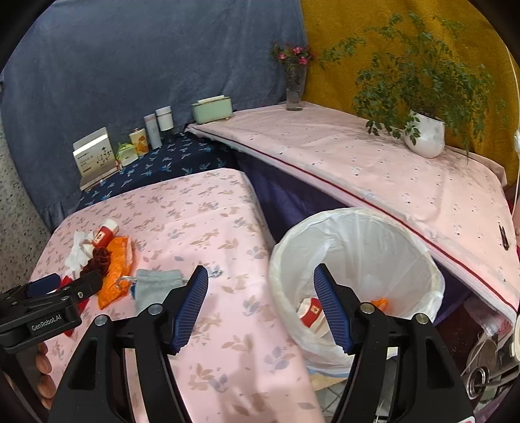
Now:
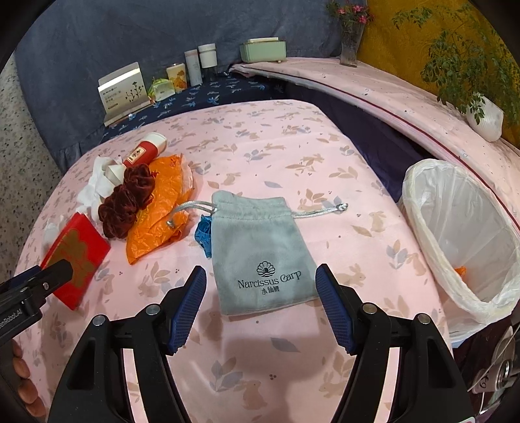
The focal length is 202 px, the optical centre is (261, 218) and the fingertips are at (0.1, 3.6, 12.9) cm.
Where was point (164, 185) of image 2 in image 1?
[115, 262]
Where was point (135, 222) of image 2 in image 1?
[101, 284]
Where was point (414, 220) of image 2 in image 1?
[269, 279]
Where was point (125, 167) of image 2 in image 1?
[93, 246]
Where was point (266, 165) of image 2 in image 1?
[179, 242]
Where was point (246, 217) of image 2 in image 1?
[154, 284]
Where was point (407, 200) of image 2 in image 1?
[271, 261]
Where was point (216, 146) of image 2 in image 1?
[152, 226]
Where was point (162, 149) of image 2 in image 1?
[116, 231]
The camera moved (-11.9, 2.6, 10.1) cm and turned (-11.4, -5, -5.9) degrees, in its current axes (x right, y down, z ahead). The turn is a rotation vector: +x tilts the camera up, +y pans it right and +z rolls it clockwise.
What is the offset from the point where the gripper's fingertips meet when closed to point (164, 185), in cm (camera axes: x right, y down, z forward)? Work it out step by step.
In image 1: (115, 262)
Lens distortion: too large to triangulate
Estimated depth ≈ 18.4 cm
Right of the camera ≈ -9.7 cm
Down from the camera ≈ -3.3 cm
Offset = (right, down, depth) - fingertips = (-9.7, -3.3, 18.4) - (0.1, 3.6, 12.9) = (-9.8, -6.9, 5.5) cm
Between the fingers? no
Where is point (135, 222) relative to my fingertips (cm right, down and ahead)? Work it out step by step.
In image 1: (101, 284)
Lens distortion: too large to triangulate
Estimated depth ≈ 17.8 cm
Right of the camera ≈ -12.9 cm
Down from the camera ≈ 0.4 cm
Offset = (right, down, depth) - fingertips = (-12.9, 0.4, 17.8) - (0.1, 3.6, 12.9) = (-13.0, -3.2, 4.9) cm
Between the fingers? no
